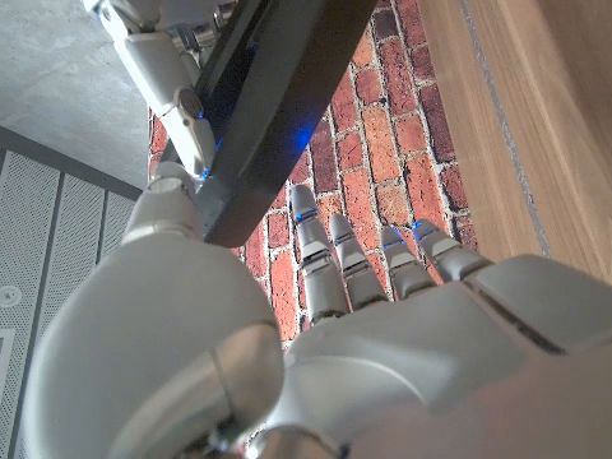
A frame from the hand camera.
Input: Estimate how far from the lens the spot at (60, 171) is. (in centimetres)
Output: Approximately 131.9 centimeters.
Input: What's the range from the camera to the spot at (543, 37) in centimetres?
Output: Its depth is about 21.2 centimeters.
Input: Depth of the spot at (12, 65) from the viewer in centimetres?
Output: 94.0 centimeters, roughly.
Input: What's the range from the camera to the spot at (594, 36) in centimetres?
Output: 16.3 centimeters.
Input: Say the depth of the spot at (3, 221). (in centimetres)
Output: 111.7 centimeters.
